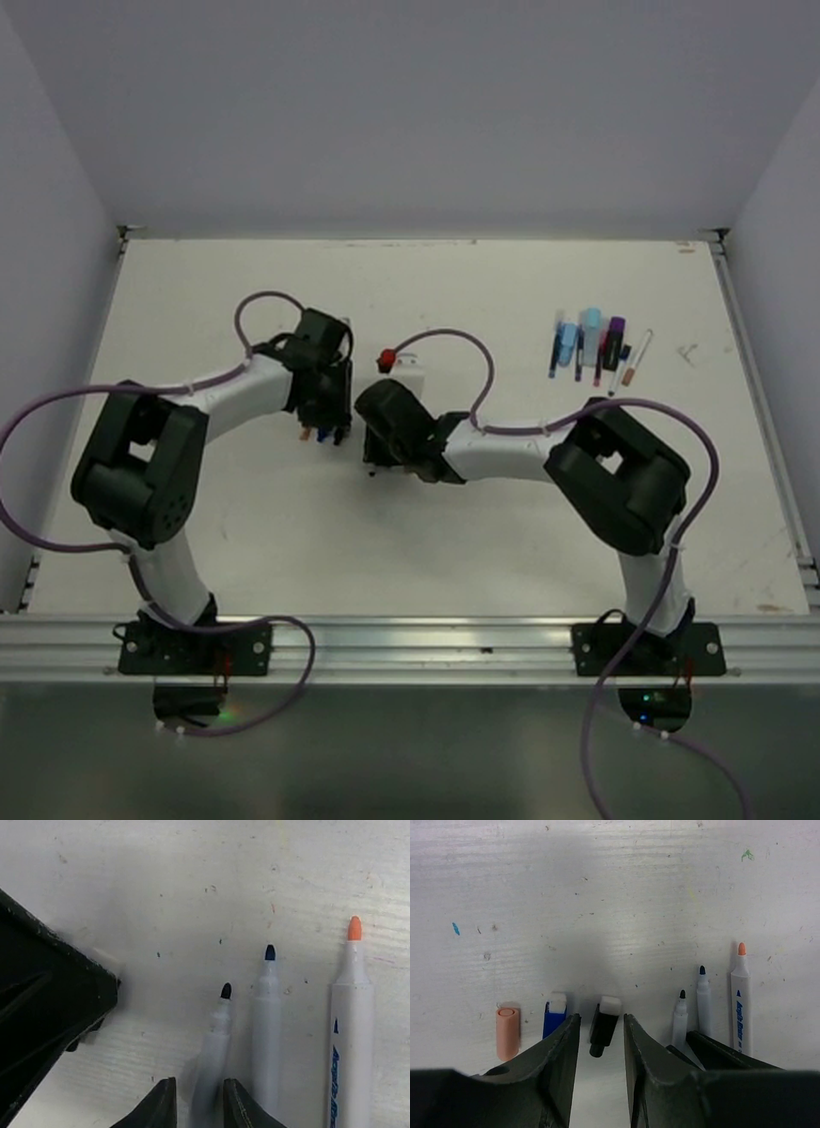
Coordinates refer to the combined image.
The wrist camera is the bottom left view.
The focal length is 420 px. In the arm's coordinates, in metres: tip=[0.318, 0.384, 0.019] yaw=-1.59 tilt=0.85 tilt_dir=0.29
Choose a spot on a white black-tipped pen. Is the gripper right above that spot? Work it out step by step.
White black-tipped pen: at (210, 1092)
Going straight down, the gripper lands at: (201, 1074)
Gap right in the picture: about 0.003 m
Gap up in the picture: about -0.007 m
Picture right, in the arm's axes = (cos(yaw), sin(yaw)) = (cos(-1.59), sin(-1.59)) = (-0.019, -1.000)
Picture up, in the arm's axes = (-sin(yaw), cos(yaw)) = (1.000, -0.019)
Move = gap right * picture right + gap up * picture up = 0.003 * (-0.019, -1.000) + (-0.007) * (1.000, -0.019) = (-0.007, -0.003) m
New position = tip + move = (0.318, 0.384) + (-0.007, -0.003) = (0.311, 0.381) m
Length of the move = sqrt((-0.007)^2 + (-0.003)^2) = 0.008 m
Lined up (within 0.02 m)? 0.008 < 0.02, so yes
